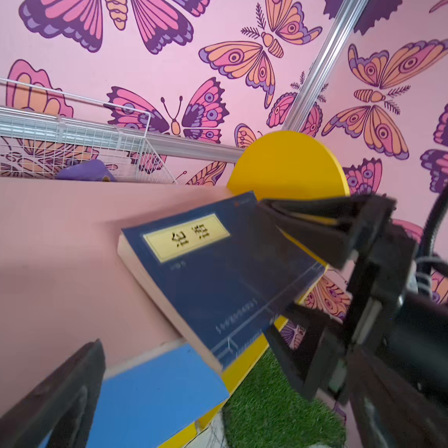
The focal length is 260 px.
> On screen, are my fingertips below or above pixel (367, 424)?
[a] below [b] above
[b] above
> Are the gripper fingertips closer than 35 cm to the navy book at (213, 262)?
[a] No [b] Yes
[b] Yes
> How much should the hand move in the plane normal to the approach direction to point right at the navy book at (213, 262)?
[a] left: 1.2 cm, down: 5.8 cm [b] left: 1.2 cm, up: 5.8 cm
[a] left: 1.2 cm, down: 5.8 cm
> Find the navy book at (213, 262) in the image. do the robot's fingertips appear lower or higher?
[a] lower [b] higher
[a] lower
